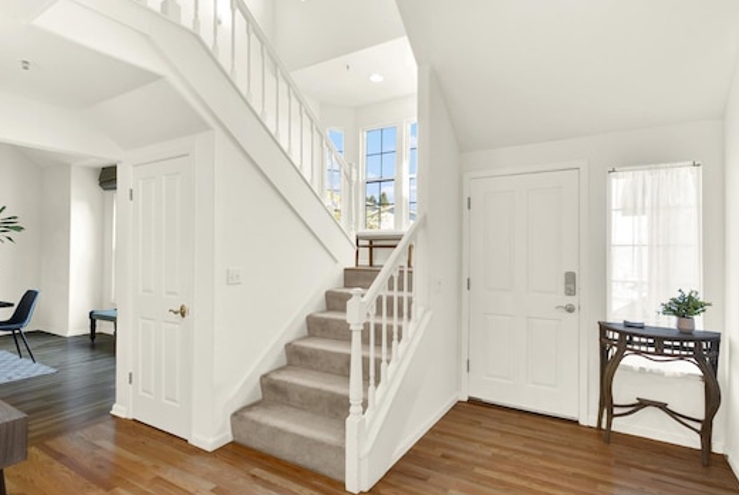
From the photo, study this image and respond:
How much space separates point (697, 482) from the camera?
2151mm

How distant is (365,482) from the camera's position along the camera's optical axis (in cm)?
222

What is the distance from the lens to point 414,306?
291 centimetres

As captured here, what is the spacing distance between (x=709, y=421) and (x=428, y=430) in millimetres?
1885

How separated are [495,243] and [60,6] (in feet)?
10.4

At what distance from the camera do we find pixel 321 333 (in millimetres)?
3407

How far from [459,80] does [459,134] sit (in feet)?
1.61

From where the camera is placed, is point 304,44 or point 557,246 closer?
point 557,246

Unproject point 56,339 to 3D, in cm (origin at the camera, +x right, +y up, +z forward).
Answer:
(-477, -142, 650)

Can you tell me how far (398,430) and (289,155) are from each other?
2.27m

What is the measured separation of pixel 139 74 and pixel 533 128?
2.83 m

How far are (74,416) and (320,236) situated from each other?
2489mm

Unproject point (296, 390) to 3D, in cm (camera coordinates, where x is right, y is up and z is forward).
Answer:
(-52, -103, 288)

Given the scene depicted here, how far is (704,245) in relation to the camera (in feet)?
8.61

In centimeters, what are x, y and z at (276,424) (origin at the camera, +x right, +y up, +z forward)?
(-61, -118, 266)

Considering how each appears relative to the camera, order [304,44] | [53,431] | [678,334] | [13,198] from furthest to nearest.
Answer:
1. [13,198]
2. [304,44]
3. [53,431]
4. [678,334]

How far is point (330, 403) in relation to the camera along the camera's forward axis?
2.71 metres

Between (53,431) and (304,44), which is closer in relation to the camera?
(53,431)

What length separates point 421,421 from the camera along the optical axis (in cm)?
291

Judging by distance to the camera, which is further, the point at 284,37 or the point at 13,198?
the point at 13,198

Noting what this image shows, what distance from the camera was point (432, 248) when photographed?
3.03m

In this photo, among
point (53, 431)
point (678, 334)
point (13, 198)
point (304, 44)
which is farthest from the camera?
point (13, 198)

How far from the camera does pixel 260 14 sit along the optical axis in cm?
562
